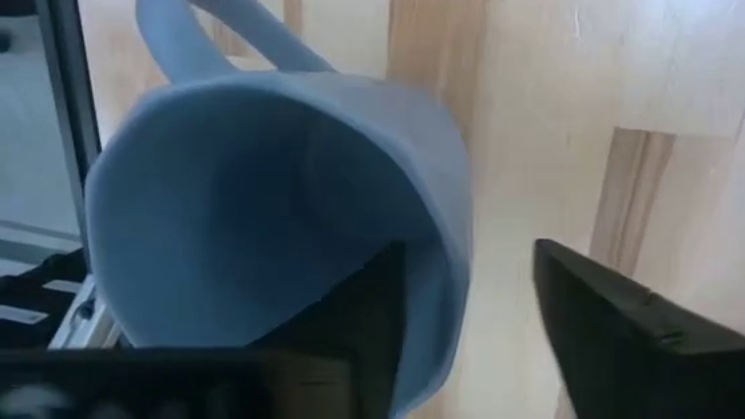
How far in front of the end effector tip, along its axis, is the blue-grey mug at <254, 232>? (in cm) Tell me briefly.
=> Around 2.3cm to go.
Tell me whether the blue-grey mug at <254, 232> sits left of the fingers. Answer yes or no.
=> yes
